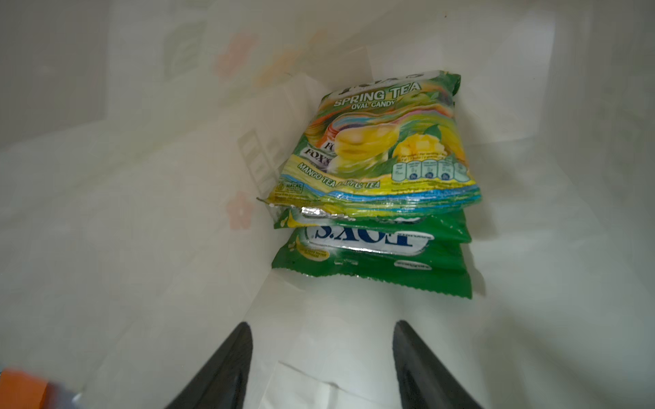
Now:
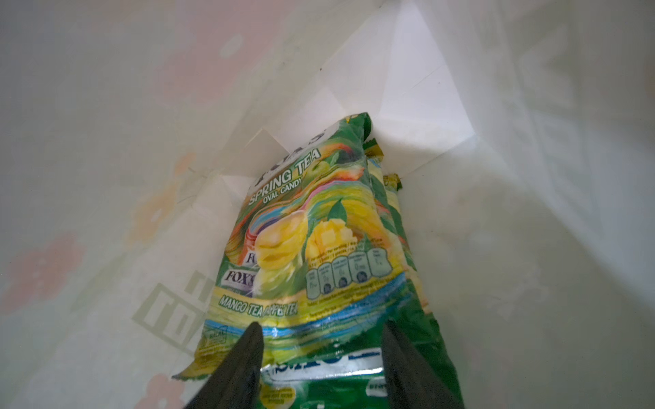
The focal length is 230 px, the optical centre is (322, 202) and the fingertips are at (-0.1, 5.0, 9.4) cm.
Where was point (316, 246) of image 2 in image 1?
[409, 148]
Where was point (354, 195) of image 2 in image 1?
[448, 126]
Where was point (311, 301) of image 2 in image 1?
[395, 182]
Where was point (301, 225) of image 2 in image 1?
[390, 133]
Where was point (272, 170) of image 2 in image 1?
[362, 87]
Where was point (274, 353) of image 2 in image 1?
[346, 209]
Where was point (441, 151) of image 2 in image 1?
[501, 139]
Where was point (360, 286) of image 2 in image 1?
[441, 182]
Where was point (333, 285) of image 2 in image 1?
[420, 175]
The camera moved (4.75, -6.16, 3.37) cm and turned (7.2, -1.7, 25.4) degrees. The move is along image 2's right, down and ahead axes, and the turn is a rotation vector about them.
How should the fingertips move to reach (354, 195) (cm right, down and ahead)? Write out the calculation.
Match in image 1: (448, 126)
Lens distortion: small
Without the rotation = (448, 126) rotated by (-7.2, 1.7, -25.4) degrees = (413, 109)
Parallax in y = 109 - 195 = -86 px
Pixels from centre = 109 - 202 = -93 px
Depth = (focal length * move down - pixels from centre * move ahead) / parallax = (230 * (-6.16) - (-93) * 3.37) / (-86) = (-1416.8 - (-313.41)) / (-86) = -1103.39 / (-86) = 12.8 cm
Right of the camera = (x - centre x) * depth / focal length = (354 - 322) * 12.8 / 230 = 1.8 cm
Down from the camera = (y - centre y) * depth / focal length = (195 - 202) * 12.8 / 230 = -0.4 cm
Offset = (right, down, depth) - fingertips = (1.8, -0.4, 12.8) - (-0.1, 5.0, 9.4) = (1.9, -5.4, 3.4) cm
If I closed now, would that point be between the fingertips? no
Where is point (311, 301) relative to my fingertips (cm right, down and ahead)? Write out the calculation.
Match in image 1: (395, 182)
Lens distortion: small
Without the rotation = (395, 182) rotated by (-7.2, 1.7, -25.4) degrees = (392, 179)
Parallax in y = 179 - 301 = -122 px
Pixels from centre = 179 - 202 = -23 px
Depth = (focal length * move down - pixels from centre * move ahead) / parallax = (230 * (-6.16) - (-23) * 3.37) / (-122) = (-1416.8 - (-77.51)) / (-122) = -1339.29 / (-122) = 11.0 cm
Right of the camera: about -0.5 cm
Down from the camera: about 4.4 cm
Offset = (right, down, depth) - fingertips = (-0.5, 4.4, 11.0) - (-0.1, 5.0, 9.4) = (-0.4, -0.6, 1.6) cm
If I closed now, would that point be between the fingertips? no
